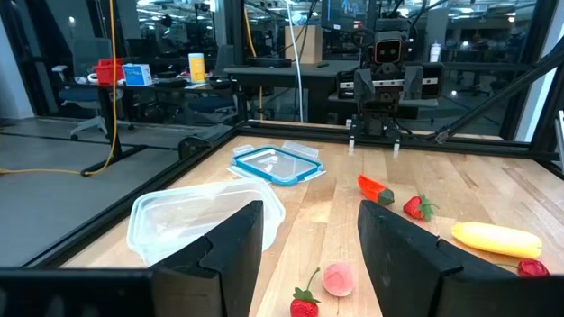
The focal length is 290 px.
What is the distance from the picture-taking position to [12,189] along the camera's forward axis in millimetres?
2279

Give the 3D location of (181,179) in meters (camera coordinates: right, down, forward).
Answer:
(-0.189, 0.040, 0.551)

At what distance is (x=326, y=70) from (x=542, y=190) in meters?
0.763

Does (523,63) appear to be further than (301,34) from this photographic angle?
Yes

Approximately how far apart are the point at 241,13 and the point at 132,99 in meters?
3.286

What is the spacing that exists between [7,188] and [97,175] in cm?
61.3

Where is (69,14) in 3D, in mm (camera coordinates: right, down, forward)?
(-2610, -1768, 3629)

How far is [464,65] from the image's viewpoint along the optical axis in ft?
10.217

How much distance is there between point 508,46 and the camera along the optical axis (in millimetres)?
2975

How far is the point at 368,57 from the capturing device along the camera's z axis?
22.20 inches

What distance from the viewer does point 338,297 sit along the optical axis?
0.292 m

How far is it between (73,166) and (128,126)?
4.327ft

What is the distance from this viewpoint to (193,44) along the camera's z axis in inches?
141.17

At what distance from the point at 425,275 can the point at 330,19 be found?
1578mm

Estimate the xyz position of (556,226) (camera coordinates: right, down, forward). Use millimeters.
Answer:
(394, 98, 407)

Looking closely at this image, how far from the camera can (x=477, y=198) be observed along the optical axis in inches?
18.99

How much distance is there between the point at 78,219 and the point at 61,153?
5.060ft

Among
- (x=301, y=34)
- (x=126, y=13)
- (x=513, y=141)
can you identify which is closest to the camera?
(x=513, y=141)

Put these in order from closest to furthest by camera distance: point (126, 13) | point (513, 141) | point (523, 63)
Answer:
point (513, 141)
point (523, 63)
point (126, 13)

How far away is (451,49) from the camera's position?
3.105 m

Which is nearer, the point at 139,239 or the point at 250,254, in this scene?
the point at 250,254

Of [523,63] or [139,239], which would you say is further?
[523,63]

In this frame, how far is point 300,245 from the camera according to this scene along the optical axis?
0.370 meters
